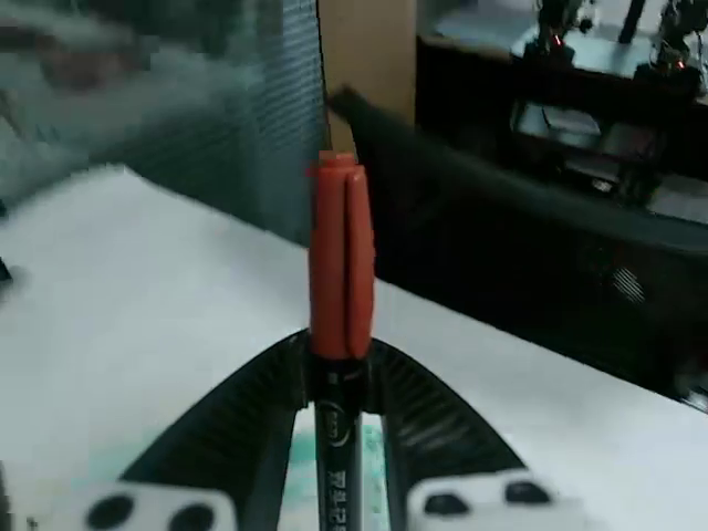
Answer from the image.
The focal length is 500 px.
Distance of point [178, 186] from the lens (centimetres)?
96.0

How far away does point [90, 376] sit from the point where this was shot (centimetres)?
49.0

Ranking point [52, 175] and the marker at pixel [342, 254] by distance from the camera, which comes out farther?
point [52, 175]

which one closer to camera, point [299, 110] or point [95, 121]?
point [95, 121]

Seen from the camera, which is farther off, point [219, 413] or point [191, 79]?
point [191, 79]

